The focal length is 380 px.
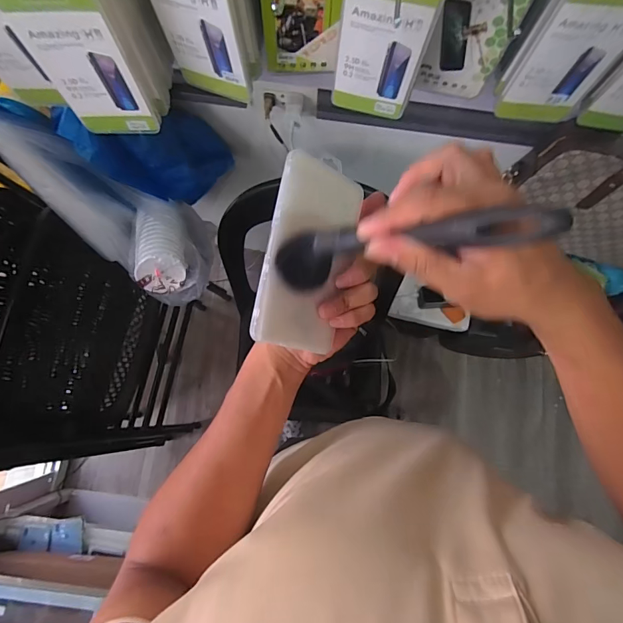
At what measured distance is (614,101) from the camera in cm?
44.0

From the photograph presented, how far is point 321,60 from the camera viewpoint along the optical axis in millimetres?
473

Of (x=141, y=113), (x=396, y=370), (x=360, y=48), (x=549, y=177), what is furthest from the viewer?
(x=396, y=370)

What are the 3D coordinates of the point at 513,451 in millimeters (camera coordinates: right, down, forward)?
(691, 482, 1320)

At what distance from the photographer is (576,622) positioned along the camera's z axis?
0.156 meters

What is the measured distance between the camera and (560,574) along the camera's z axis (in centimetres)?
17.5

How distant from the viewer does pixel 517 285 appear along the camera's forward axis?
0.787 feet

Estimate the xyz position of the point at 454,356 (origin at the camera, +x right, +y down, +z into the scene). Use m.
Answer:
(0.513, 0.163, 1.379)

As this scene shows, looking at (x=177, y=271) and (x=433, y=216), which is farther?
(x=177, y=271)

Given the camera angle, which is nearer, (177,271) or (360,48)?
(360,48)

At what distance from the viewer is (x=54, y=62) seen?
1.287 ft

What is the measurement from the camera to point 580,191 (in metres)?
0.626

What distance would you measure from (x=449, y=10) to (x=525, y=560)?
0.475 m

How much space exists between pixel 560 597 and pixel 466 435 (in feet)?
4.328

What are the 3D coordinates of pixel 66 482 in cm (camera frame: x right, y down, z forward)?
(-78.0, 54.5, 122.6)

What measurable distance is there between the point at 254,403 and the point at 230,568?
167 millimetres

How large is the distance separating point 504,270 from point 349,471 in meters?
0.181

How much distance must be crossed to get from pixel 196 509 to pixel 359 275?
0.825ft

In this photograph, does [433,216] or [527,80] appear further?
[527,80]

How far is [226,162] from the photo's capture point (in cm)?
83.7

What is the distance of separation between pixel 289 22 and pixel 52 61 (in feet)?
0.819

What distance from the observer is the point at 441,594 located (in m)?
0.170

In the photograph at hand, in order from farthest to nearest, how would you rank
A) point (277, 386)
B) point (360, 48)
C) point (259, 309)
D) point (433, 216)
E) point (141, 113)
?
1. point (141, 113)
2. point (360, 48)
3. point (277, 386)
4. point (259, 309)
5. point (433, 216)
